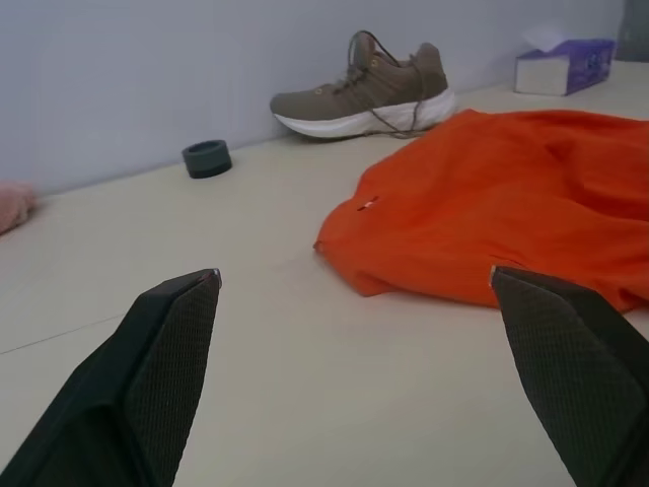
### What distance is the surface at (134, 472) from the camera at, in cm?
6.1 cm

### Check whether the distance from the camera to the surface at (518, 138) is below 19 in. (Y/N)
Y

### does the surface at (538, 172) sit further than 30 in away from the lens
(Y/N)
N

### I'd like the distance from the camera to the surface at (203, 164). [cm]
53.4 cm

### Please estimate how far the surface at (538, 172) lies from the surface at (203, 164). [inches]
15.7 in

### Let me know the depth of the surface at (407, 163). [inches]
15.8 in

